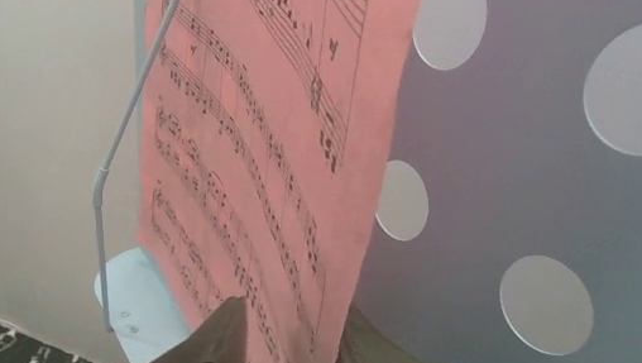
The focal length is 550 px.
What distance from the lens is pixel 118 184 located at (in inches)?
23.15

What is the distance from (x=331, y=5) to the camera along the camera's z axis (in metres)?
0.112

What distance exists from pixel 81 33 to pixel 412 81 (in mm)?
478

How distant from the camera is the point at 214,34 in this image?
0.191 meters

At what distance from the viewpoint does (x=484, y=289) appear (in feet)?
0.391

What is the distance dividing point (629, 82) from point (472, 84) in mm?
31

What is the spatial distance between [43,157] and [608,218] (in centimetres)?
62.0

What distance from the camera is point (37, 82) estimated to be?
55.8 cm

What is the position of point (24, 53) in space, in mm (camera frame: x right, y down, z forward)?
(-298, -128, 546)

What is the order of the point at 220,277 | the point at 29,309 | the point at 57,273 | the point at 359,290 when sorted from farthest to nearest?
the point at 29,309, the point at 57,273, the point at 220,277, the point at 359,290

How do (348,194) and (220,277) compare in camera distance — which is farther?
(220,277)

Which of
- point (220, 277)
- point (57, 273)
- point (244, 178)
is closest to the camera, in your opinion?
point (244, 178)

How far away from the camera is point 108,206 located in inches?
23.84

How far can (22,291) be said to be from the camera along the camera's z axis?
720mm

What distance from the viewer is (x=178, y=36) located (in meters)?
0.223

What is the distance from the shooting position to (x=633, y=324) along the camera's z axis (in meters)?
0.094

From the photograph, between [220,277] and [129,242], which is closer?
[220,277]

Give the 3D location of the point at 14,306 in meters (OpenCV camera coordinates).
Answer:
(-0.437, 0.177, 0.742)

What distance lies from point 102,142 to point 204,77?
1.332 feet

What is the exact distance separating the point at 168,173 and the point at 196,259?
44mm

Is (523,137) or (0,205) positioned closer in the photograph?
(523,137)

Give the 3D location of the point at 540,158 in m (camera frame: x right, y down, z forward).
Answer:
(0.040, -0.004, 0.104)
